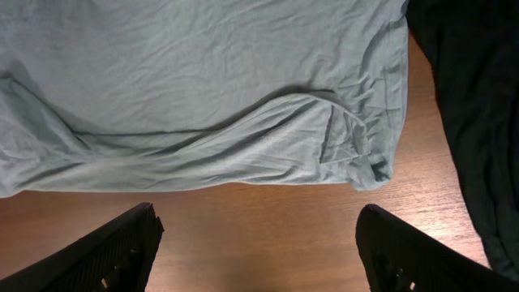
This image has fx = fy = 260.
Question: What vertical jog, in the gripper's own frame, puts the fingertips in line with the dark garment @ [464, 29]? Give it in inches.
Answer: It's 2.7 in up.

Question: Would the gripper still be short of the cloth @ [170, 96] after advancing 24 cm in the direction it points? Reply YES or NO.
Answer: YES

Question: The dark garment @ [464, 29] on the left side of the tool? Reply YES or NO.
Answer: NO

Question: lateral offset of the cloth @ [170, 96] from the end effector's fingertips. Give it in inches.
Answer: Something like 5.2 in to the left.

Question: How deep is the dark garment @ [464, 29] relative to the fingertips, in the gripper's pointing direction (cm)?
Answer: Roughly 27.0 cm.

